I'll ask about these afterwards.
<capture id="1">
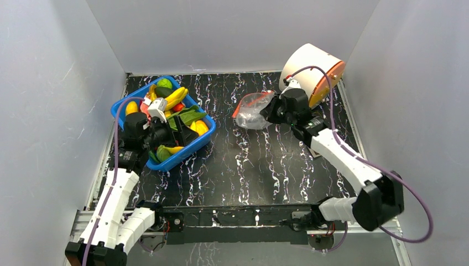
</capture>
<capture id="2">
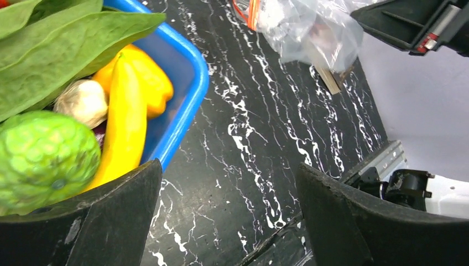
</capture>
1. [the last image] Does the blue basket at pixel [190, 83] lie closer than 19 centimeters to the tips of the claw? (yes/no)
Yes
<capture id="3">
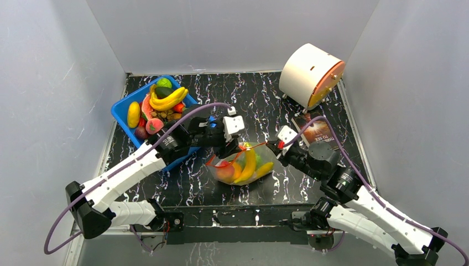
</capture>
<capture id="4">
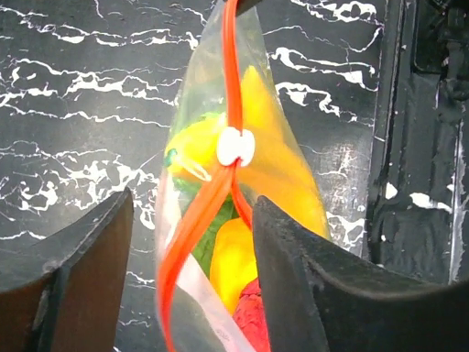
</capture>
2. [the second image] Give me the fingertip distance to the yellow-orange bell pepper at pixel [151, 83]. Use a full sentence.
The yellow-orange bell pepper at pixel [151, 83] is located 15.7 centimeters from the end effector's fingertips.
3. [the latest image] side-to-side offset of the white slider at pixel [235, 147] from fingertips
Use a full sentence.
I need to move sideways to line up with the white slider at pixel [235, 147], and the move is 1.8 centimeters right.
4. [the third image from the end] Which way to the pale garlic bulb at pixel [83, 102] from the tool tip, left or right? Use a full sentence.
With the gripper as reference, the pale garlic bulb at pixel [83, 102] sits to the left.
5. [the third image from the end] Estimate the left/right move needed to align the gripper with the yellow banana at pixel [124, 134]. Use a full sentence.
The lateral shift required before the jaws line up with the yellow banana at pixel [124, 134] is 9.4 centimeters left.
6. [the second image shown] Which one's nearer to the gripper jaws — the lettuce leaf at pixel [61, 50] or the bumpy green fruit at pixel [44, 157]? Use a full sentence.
Of the bumpy green fruit at pixel [44, 157] and the lettuce leaf at pixel [61, 50], the fingertips are closer to the bumpy green fruit.
